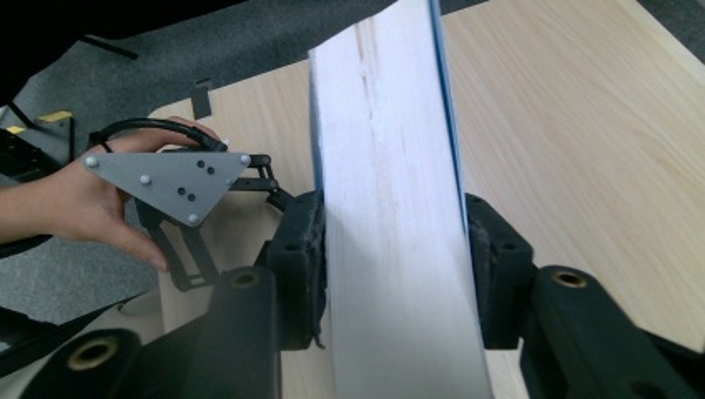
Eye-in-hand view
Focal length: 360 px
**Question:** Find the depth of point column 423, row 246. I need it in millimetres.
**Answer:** 85 millimetres

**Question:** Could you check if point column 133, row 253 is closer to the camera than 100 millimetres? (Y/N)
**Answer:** N

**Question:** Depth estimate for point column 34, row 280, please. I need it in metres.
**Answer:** 1.119 metres

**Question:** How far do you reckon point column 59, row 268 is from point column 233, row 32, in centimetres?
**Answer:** 104.6 centimetres

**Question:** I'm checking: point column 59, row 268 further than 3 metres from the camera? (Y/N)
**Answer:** N

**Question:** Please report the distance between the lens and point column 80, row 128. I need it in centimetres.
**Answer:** 132.2 centimetres

